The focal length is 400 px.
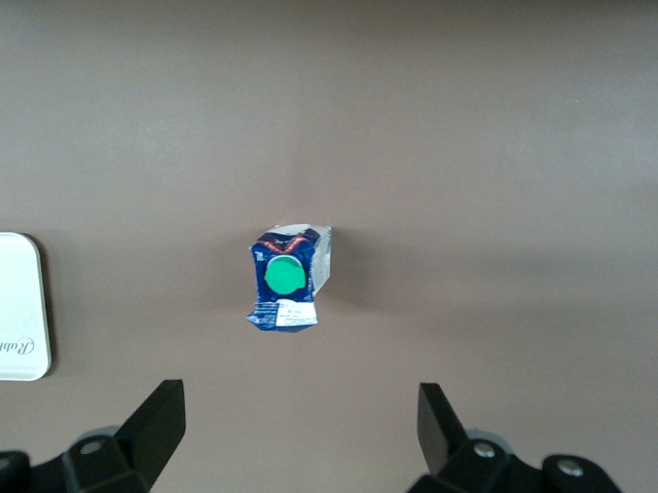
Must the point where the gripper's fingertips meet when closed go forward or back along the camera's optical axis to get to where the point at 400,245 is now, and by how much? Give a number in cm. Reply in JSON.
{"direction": "forward", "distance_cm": 36.4}

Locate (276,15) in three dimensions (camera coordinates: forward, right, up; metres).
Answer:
(0.489, -0.069, 0.288)

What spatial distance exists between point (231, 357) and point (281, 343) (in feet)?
0.249

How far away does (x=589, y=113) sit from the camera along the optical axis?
48.7 cm

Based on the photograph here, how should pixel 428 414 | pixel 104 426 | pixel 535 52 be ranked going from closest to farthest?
pixel 428 414
pixel 535 52
pixel 104 426

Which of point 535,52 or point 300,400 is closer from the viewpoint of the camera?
point 535,52

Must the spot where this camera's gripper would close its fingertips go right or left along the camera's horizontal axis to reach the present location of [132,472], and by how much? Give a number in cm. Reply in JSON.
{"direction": "left", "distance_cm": 4.2}

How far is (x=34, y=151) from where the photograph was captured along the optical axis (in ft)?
1.755

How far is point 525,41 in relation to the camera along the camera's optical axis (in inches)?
18.81

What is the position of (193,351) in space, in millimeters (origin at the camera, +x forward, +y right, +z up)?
(571, -199, -150)

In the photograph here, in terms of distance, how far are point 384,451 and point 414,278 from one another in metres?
0.264

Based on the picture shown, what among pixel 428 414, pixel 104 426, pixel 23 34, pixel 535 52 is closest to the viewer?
pixel 428 414

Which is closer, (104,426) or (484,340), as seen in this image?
(484,340)

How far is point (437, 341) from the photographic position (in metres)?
0.547

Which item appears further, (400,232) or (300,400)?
(300,400)

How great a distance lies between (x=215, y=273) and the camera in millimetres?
549

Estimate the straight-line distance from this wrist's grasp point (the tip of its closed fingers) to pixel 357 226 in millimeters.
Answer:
376

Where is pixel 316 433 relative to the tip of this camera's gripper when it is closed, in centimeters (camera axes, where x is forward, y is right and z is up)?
(41.9, -1.2, -21.4)

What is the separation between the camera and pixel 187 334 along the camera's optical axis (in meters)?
0.567

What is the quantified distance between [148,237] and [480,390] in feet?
1.671

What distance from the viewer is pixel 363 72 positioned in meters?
0.494

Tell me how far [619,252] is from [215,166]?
0.540m

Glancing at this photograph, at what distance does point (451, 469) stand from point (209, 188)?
0.491 metres

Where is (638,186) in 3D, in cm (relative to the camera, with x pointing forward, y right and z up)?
(49.8, 38.8, 7.8)

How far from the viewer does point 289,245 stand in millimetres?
364

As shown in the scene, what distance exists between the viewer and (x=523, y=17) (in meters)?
0.474

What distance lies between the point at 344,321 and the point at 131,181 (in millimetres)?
348
